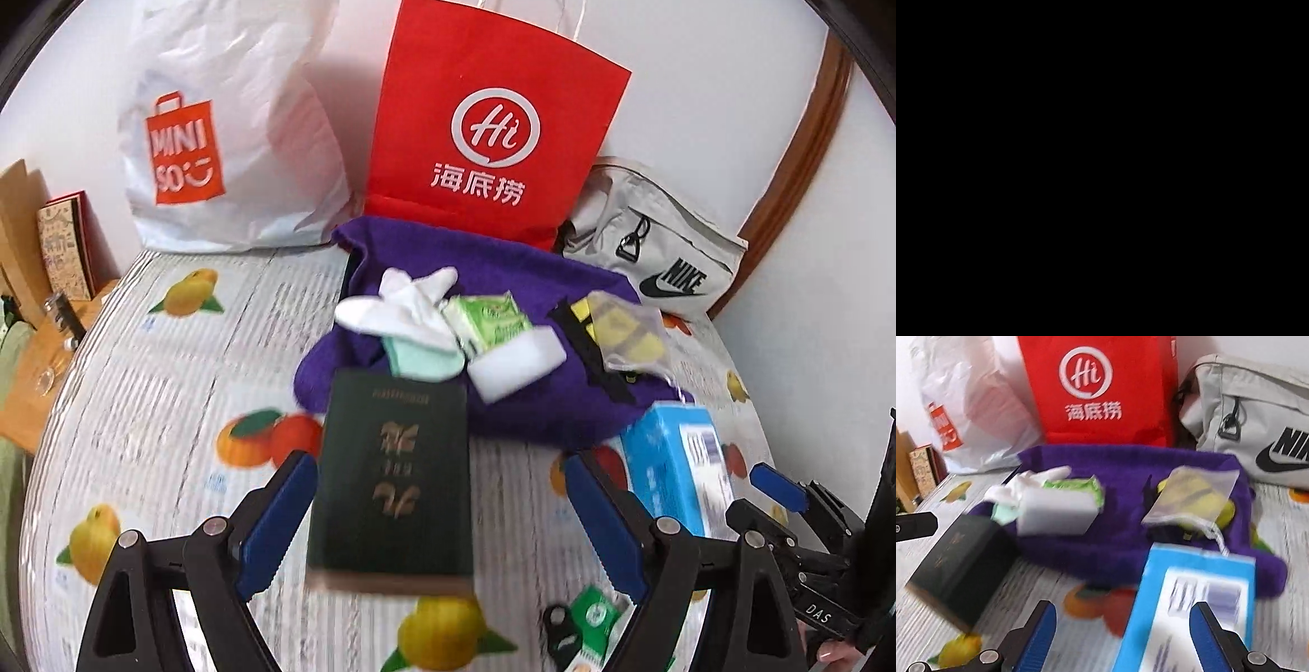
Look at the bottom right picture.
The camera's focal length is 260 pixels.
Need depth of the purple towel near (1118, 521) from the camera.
317 millimeters.
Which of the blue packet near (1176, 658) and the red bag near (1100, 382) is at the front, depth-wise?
The blue packet.
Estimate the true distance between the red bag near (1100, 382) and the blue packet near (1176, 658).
357 millimeters.
